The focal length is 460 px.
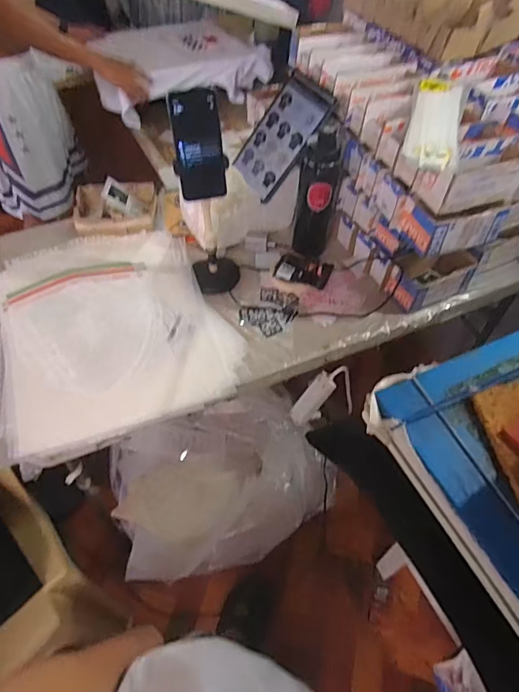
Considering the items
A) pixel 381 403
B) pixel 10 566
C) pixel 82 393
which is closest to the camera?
pixel 381 403

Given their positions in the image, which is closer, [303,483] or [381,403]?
[381,403]

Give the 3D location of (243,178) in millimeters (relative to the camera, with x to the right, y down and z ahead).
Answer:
(-36, -381, 1035)

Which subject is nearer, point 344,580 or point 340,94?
point 340,94

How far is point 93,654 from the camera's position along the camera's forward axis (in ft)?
1.653

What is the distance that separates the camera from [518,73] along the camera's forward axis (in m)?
0.924

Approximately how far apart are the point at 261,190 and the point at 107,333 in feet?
1.497

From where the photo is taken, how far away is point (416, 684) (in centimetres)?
121.6

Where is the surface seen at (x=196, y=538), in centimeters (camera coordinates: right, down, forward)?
(-12.2, 37.3, 89.6)

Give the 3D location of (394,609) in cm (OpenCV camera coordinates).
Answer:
(37.7, 73.8, 129.9)

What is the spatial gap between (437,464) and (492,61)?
940 mm

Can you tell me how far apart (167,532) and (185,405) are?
0.285 meters

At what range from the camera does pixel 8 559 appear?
1.024 m

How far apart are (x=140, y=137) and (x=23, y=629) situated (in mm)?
1333

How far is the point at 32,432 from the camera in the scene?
758 mm

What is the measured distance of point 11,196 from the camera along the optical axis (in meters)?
1.549

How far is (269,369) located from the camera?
86.4 centimetres

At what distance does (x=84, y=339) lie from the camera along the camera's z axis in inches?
34.38

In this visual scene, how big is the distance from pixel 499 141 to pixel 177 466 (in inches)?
37.23

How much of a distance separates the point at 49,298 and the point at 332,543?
41.57 inches

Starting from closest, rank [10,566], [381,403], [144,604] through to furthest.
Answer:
[381,403] < [10,566] < [144,604]

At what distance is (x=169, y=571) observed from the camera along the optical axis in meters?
0.864

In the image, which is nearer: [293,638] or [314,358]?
[314,358]
